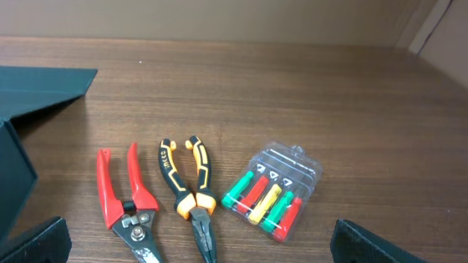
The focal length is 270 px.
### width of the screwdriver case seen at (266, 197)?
about 0.073 m

